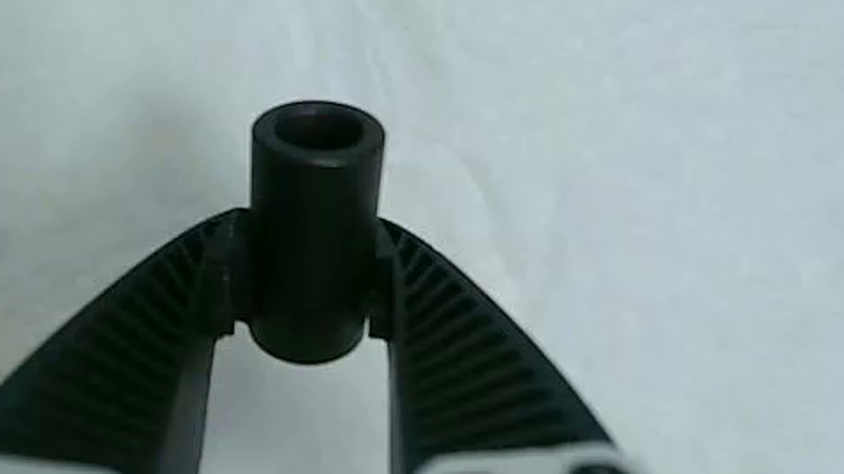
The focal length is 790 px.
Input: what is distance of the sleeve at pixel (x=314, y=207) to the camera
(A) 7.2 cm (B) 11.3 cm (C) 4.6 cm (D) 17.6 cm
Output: B
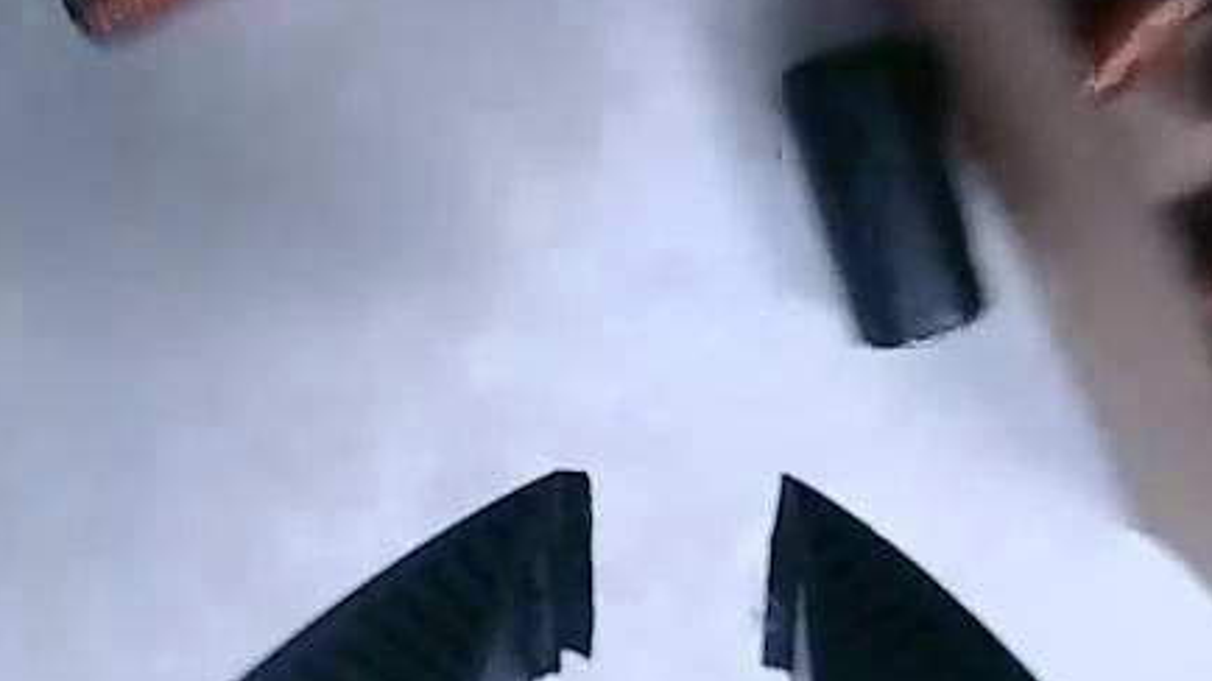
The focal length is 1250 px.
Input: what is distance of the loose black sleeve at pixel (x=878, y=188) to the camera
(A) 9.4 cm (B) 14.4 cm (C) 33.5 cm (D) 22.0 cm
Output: B
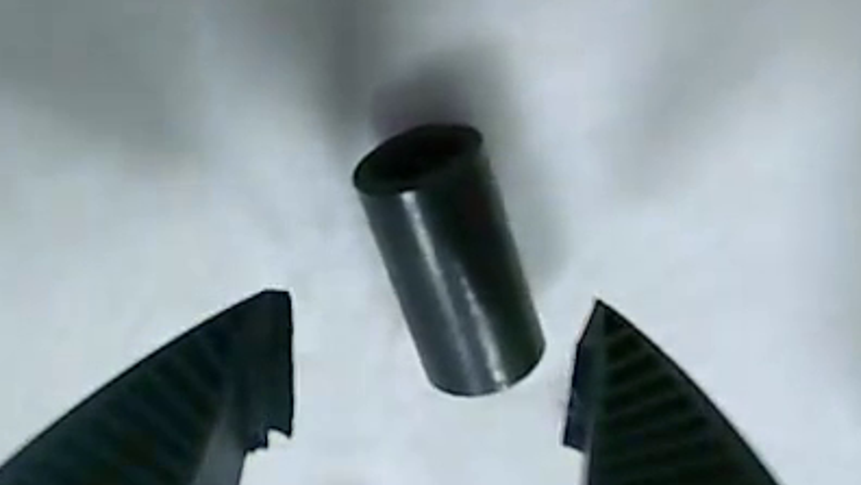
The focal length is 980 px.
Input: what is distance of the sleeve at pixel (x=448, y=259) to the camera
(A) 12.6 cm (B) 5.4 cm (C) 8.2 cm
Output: A
